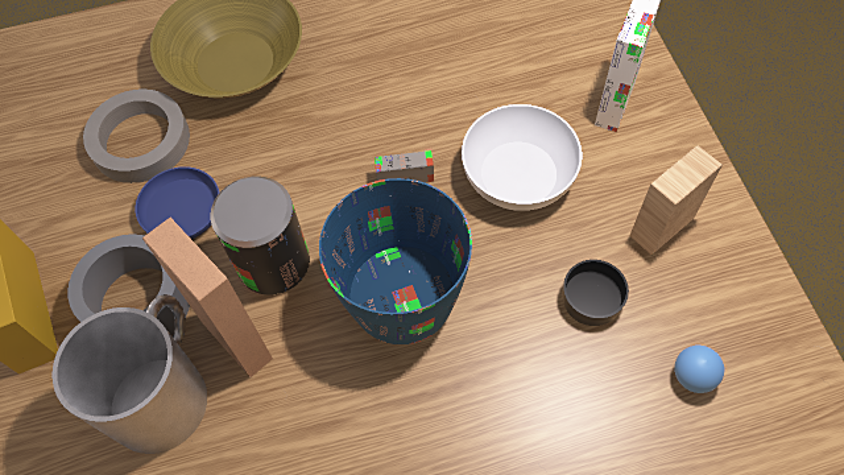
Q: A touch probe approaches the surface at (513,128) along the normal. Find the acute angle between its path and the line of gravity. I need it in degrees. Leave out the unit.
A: 54
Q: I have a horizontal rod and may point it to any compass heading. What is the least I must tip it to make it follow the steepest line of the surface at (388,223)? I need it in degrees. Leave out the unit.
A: 81
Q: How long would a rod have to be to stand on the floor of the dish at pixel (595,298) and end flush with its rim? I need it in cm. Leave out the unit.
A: 1.9
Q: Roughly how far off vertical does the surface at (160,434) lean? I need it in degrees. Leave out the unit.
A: 1
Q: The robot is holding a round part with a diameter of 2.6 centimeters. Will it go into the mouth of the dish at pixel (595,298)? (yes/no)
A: Yes
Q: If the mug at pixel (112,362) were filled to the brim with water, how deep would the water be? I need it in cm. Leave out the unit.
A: 11.3
